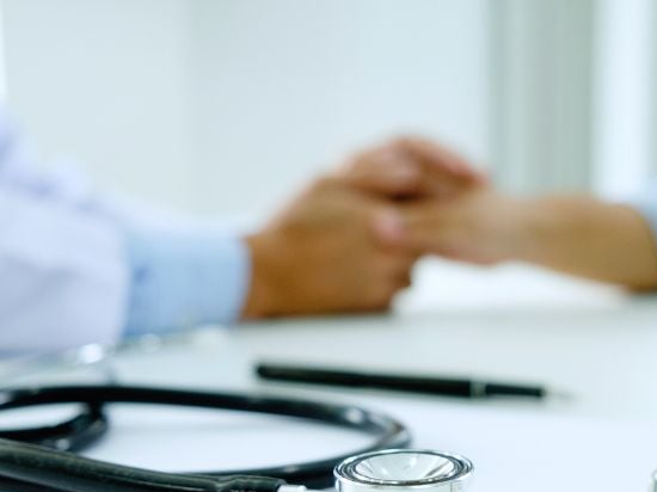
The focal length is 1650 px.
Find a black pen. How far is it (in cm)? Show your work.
Position in the image: (401, 382)
Opposite edges: (256, 368), (547, 394)
Size in the image = sqrt((547 - 256)^2 + (394 - 368)^2) = 292 px
Real size: about 10.7 cm
Depth = focal length * real size / size in the image = 1650 * 10.7 / 292 = 60.5 cm
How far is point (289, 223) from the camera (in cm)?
84.6
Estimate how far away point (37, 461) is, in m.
0.43
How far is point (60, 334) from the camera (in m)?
0.70
